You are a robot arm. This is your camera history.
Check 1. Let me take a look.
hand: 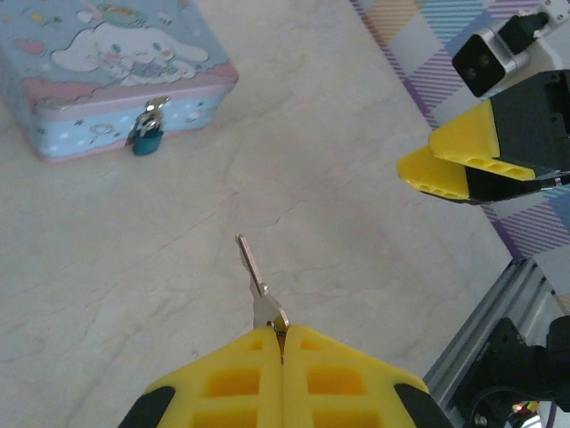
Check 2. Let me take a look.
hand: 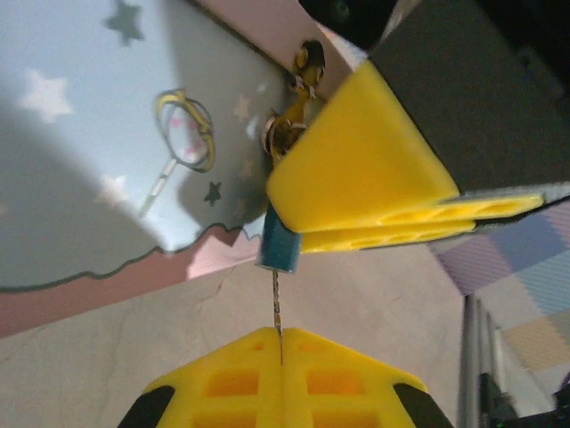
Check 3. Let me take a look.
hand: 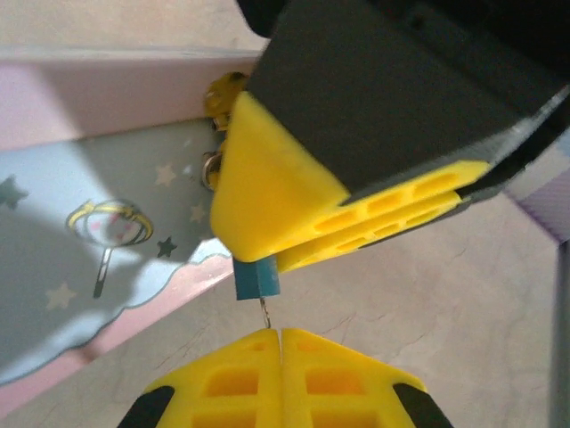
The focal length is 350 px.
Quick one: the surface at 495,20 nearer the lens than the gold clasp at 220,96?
yes

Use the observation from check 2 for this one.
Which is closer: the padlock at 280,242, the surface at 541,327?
the padlock at 280,242

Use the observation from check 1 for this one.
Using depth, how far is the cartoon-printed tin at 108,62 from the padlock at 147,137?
6.7 centimeters

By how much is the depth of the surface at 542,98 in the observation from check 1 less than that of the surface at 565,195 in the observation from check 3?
33.4 centimeters

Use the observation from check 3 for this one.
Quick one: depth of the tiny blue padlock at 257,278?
9.4 centimeters

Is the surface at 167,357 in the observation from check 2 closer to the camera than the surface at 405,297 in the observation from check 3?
yes

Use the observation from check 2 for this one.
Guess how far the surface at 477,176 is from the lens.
7.0 centimeters

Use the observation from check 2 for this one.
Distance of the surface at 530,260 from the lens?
59.0 centimeters

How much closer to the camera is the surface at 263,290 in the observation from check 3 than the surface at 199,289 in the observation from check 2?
11.2 centimeters

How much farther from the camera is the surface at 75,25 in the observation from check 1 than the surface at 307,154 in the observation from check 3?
18.5 centimeters

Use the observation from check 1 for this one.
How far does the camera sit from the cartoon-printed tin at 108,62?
25.9 centimeters

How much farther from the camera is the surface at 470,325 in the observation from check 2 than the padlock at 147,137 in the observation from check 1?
21.9 centimeters

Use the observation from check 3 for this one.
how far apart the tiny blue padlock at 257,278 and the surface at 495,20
7.8 centimeters

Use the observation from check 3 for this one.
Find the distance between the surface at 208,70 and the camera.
8.9 centimeters

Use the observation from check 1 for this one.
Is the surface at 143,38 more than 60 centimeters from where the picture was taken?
no

